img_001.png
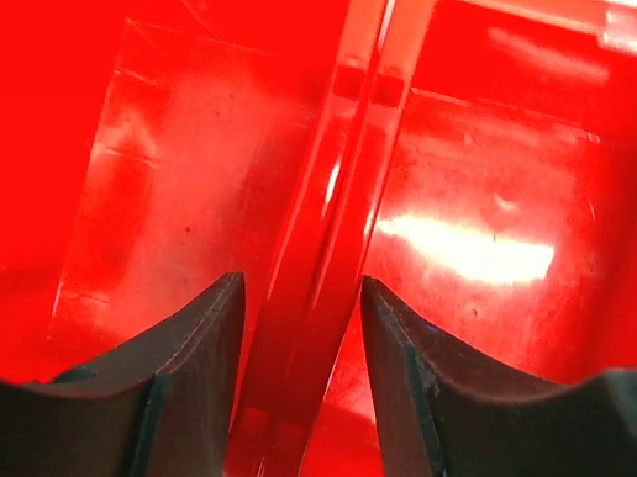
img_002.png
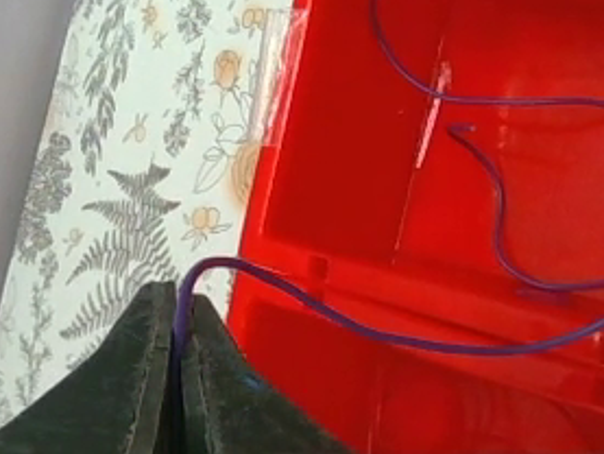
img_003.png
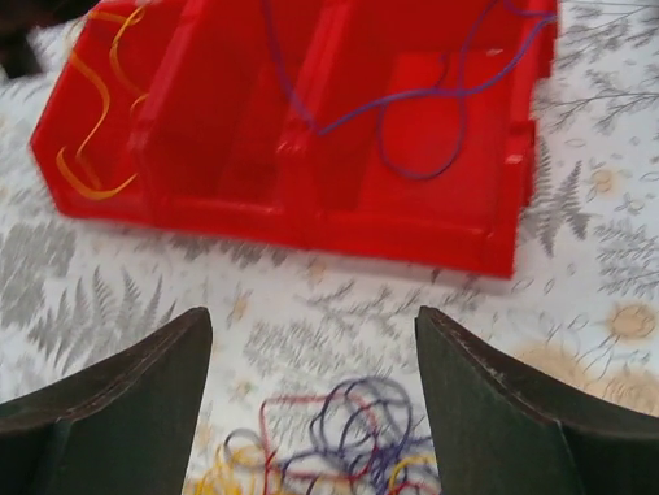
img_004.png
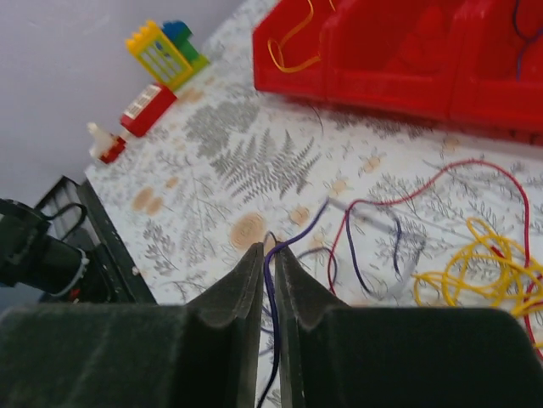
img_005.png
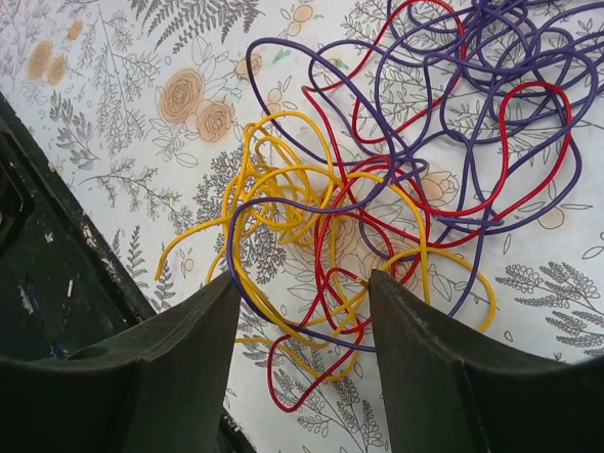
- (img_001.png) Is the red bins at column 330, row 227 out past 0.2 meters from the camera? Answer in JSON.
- {"value": false}
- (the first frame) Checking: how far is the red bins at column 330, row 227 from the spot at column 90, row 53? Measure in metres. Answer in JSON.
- {"value_m": 0.132}
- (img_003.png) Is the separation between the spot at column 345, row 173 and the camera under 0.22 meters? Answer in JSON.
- {"value": false}
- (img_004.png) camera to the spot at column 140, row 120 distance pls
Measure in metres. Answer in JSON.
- {"value_m": 0.573}
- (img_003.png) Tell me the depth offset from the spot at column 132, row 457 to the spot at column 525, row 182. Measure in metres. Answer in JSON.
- {"value_m": 0.160}
